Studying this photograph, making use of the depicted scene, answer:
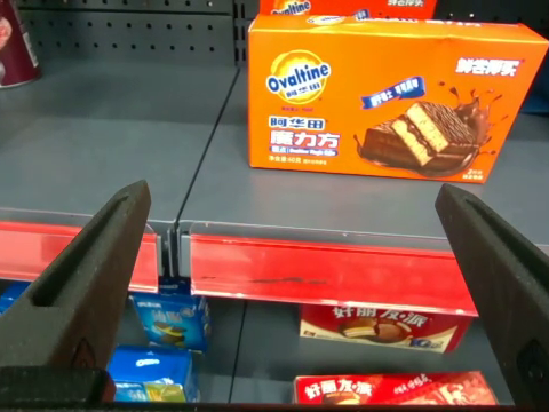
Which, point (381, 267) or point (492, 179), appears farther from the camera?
point (492, 179)

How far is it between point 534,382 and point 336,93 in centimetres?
20.1

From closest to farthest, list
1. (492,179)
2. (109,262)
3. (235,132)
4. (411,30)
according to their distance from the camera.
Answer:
(109,262) < (411,30) < (492,179) < (235,132)

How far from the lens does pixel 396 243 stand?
0.233m

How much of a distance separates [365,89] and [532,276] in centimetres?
18.1

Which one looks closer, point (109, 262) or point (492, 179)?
point (109, 262)

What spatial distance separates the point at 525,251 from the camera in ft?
0.304

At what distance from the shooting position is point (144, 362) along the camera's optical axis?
0.486 meters

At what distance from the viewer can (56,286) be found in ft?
0.261

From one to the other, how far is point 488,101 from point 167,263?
0.233 meters

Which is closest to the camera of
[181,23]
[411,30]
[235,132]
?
[411,30]

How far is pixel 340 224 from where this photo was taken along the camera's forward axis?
23.8cm

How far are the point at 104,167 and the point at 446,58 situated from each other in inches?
9.89

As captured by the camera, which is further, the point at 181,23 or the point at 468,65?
the point at 181,23

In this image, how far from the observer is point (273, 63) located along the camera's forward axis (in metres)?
0.239

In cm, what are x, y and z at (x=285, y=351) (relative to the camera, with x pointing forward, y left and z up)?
(61.8, -1.8, -24.1)

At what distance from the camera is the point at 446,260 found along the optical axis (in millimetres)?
231

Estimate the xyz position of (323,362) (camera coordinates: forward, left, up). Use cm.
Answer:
(60.6, -7.9, -25.3)

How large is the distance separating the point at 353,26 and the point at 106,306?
0.217 m

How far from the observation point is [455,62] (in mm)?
227

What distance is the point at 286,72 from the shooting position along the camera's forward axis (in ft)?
0.792

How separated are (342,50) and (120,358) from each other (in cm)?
46.1

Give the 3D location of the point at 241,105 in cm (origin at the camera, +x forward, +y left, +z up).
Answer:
(36.9, 3.2, 9.9)
